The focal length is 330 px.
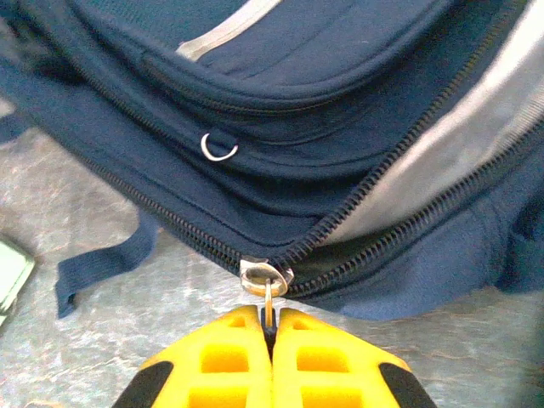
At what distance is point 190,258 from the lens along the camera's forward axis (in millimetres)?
220

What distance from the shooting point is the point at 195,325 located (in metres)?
0.202

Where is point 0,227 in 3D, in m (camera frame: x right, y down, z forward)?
(-0.243, 0.023, 0.291)

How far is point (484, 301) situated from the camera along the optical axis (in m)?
0.161

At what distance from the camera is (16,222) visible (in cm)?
28.7

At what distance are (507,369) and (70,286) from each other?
0.266 metres

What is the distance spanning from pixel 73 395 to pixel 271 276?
202 mm

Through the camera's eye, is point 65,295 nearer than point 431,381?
No

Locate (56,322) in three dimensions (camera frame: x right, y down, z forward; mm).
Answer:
(-156, 86, 234)

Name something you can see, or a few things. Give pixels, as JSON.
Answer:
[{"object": "backpack", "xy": [280, 77]}]

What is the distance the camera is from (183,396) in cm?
5.6

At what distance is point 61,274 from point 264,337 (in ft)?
0.743

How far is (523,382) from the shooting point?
14.6 cm

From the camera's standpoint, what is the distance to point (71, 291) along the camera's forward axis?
0.236 meters

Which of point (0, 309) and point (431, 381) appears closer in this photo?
point (431, 381)

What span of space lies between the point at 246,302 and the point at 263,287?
4.45 inches

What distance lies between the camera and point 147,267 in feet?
0.750

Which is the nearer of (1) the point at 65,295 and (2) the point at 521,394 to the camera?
(2) the point at 521,394
